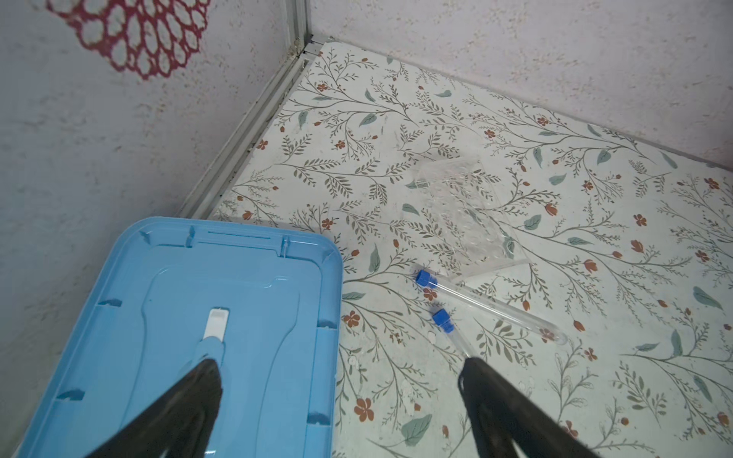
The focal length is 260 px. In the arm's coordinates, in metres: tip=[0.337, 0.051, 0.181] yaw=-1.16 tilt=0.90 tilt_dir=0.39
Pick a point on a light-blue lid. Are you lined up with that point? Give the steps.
Light-blue lid: at (238, 297)
Spot straight below the gripper: (338, 363)
Gap right in the image ≈ -0.104 m
Gap up in the image ≈ 0.059 m
Image right, in the arm's axes = (cos(yaw), sin(yaw)) = (cos(-1.16), sin(-1.16)) = (0.399, -0.917)
Image up, in the arm's axes = (-sin(yaw), cos(yaw)) = (0.917, 0.399)
Move = gap right · image right + gap up · image up = -0.104 · (0.399, -0.917) + 0.059 · (0.917, 0.399) = (0.013, 0.119) m
Target = tip + move = (0.337, 0.051) + (0.013, 0.119) = (0.350, 0.170) m
Distance to move = √(0.013² + 0.119²) = 0.120 m
Lined up (within 0.02 m)? 0.120 ≥ 0.02, so no
